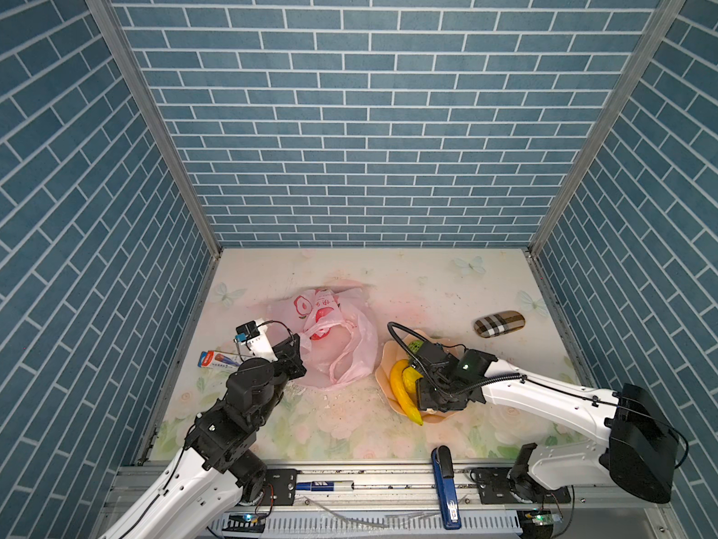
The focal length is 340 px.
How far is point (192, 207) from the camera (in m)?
1.104
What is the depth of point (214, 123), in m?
0.915
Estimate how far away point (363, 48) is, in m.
0.776
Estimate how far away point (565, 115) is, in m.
0.903
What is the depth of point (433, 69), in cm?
81.0
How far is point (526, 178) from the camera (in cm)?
105.4
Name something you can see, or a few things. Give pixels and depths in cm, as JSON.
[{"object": "blue stapler", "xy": [442, 455], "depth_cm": 76.4}, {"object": "pen refill box", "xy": [206, 358], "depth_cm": 94.1}]
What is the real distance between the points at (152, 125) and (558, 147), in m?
1.127
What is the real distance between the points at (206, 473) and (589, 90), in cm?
117.0
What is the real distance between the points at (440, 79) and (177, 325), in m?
1.010
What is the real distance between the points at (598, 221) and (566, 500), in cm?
71.6
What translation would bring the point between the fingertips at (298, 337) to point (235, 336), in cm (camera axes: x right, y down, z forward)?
-9.2, -2.4, -12.7
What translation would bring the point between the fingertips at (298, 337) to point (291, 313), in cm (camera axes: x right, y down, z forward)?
-5.5, -3.4, 17.6
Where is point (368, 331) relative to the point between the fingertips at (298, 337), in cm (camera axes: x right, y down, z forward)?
15.6, 0.6, 13.0
